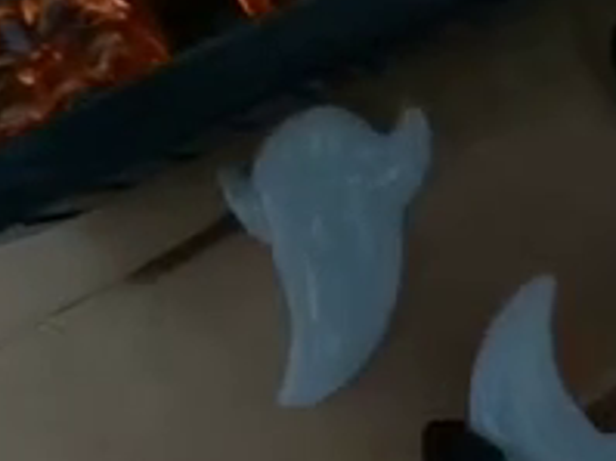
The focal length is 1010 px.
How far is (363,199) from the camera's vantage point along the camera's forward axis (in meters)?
0.106

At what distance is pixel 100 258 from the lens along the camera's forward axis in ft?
0.389

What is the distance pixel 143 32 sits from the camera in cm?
10.8

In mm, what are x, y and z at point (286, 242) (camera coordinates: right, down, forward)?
(-2, 1, 107)

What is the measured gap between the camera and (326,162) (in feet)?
0.347

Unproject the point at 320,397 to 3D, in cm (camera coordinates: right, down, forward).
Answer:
(0.2, 1.8, 10.7)

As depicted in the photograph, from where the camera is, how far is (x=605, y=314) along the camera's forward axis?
0.104 metres

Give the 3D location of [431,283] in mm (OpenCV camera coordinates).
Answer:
(14, 6, 109)

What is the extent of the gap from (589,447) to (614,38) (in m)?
0.042

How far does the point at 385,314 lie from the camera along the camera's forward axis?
4.15 inches

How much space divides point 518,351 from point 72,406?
5.0cm

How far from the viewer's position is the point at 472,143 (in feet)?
0.358

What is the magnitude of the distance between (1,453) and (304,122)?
51 mm

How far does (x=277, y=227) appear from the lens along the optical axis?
108mm

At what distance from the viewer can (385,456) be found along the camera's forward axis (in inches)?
4.30
